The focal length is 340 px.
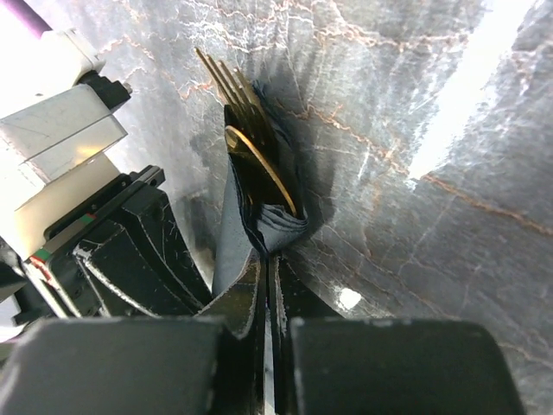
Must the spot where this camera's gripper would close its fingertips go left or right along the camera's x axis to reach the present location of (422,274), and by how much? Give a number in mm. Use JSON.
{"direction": "right", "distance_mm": 44}

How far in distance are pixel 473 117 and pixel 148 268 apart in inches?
5.96

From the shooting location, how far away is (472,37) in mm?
65

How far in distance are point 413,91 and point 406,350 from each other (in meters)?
0.065

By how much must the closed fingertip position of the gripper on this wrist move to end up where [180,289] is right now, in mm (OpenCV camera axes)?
(-49, 23, 33)

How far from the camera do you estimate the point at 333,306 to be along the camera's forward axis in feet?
0.450

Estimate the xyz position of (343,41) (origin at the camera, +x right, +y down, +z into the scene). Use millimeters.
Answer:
(18, -43, 87)

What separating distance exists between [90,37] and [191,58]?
0.507 ft

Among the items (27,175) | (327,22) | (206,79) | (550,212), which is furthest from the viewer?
(206,79)

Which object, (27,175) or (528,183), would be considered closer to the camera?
(528,183)

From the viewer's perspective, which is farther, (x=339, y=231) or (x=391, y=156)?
(x=339, y=231)

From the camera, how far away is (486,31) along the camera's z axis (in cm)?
6.3

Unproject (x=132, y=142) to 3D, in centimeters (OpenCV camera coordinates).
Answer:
(-11.2, -5.2, 26.6)

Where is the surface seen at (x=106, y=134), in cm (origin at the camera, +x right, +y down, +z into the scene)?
(-6.2, -2.7, 12.3)

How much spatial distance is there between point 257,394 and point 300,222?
0.065 metres

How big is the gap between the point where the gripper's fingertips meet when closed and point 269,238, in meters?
0.020

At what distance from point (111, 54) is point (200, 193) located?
0.119 m

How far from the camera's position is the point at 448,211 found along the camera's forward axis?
0.083 meters

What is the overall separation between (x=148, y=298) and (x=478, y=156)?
0.505 ft

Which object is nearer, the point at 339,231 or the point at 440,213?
the point at 440,213

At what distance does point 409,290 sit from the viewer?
0.336ft

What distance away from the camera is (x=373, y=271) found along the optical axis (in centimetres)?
11.2

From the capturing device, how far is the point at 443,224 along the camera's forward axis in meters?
0.085

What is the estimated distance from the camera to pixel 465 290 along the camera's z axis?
8.8 centimetres

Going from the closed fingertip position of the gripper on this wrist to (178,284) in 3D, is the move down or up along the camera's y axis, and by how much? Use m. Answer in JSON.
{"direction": "down", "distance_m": 0.020}

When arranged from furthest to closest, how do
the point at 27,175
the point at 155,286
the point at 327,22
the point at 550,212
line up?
the point at 155,286
the point at 27,175
the point at 327,22
the point at 550,212

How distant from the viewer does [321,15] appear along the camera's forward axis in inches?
3.51
